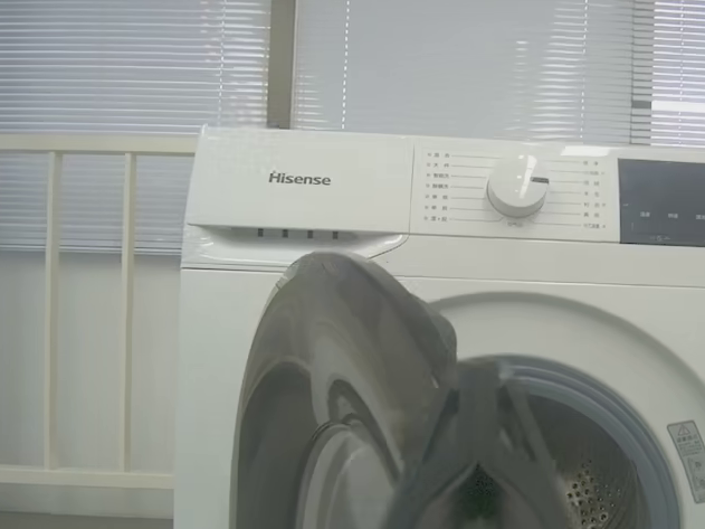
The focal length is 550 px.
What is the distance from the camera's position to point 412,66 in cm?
158.9

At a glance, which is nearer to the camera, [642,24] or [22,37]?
[642,24]

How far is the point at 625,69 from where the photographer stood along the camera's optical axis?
4.798 ft

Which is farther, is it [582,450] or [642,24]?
[642,24]

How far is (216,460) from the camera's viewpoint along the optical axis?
0.52m

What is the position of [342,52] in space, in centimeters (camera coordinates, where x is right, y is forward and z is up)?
(-1.8, 163.3, 58.5)

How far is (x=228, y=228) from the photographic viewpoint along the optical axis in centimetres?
53.9

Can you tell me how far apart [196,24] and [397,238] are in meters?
1.44

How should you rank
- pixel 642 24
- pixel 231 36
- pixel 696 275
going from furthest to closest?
pixel 231 36 > pixel 642 24 > pixel 696 275

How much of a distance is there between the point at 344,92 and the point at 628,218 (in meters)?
1.26

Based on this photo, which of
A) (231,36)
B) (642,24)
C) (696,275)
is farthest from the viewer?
(231,36)

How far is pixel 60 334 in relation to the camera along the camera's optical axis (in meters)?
1.61

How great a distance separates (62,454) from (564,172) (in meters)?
1.55

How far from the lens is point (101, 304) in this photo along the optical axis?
5.230 ft

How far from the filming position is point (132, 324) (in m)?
1.55

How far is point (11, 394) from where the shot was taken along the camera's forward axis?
63.58 inches

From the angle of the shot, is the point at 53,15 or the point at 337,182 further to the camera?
the point at 53,15

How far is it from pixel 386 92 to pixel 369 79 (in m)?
0.06

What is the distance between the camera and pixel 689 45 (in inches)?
56.33

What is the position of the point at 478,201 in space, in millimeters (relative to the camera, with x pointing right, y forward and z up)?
(113, 495, 57)

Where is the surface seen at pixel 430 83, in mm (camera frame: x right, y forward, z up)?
(219, 1574, 502)

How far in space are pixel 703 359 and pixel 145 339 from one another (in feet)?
4.57

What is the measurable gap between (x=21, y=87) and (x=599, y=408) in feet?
6.01
